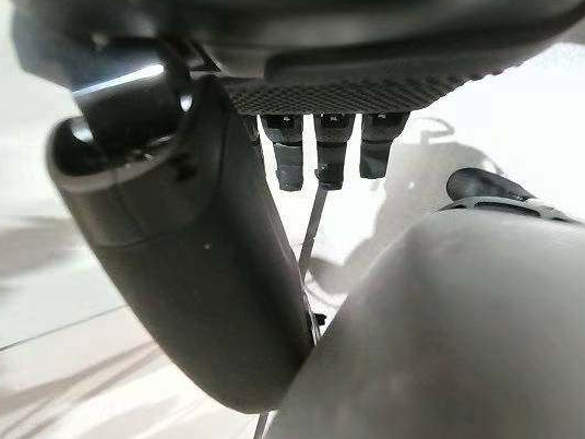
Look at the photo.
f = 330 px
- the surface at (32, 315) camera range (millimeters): 247
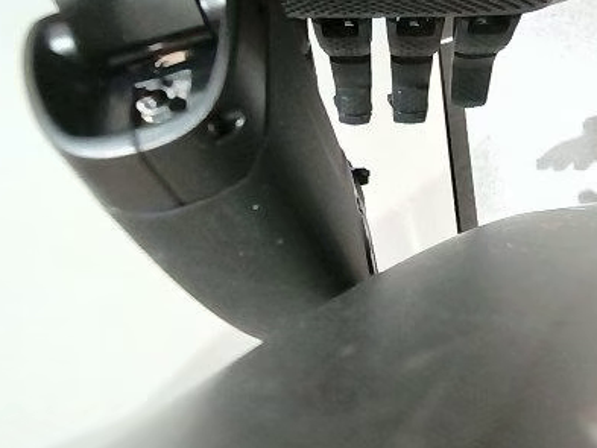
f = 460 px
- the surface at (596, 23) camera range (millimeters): 541
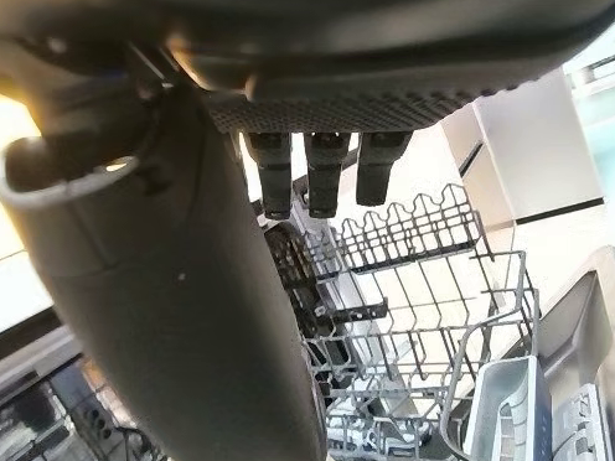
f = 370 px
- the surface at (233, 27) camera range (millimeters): 49
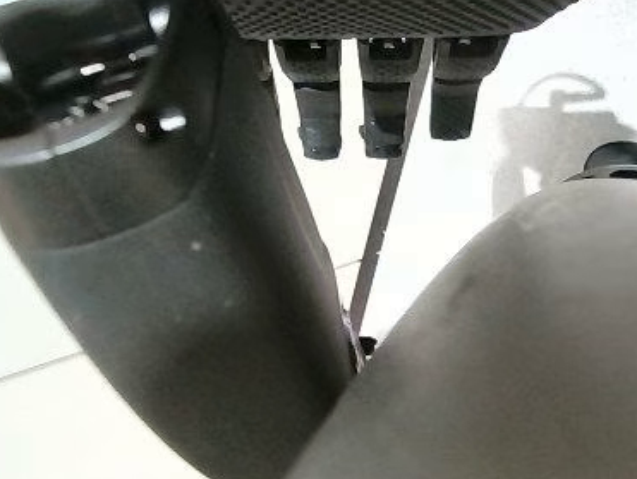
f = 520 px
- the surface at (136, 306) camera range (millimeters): 62
